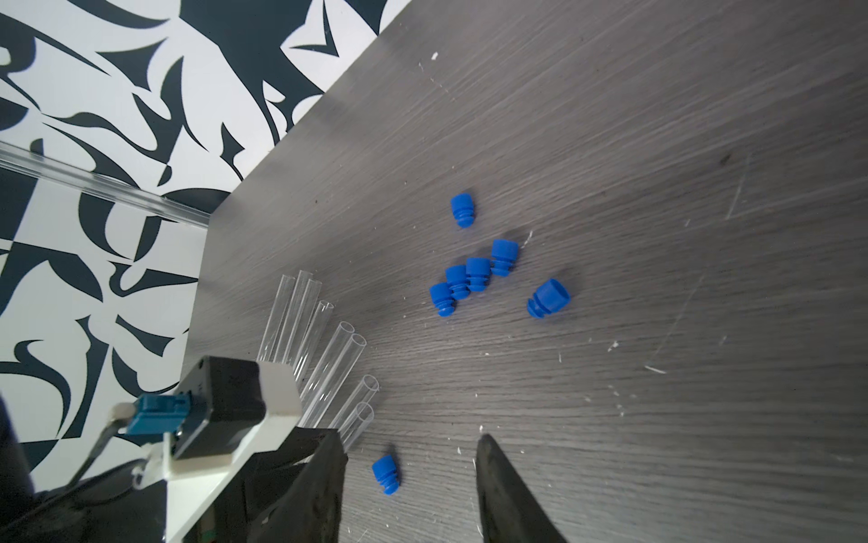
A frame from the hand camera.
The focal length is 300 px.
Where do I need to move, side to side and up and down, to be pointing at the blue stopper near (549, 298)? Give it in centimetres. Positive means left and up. [-6.8, +0.5]
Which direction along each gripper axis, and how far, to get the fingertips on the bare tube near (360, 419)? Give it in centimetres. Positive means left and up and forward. [+5.2, -13.2, +11.8]
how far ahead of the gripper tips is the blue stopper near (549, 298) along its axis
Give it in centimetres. 7.6
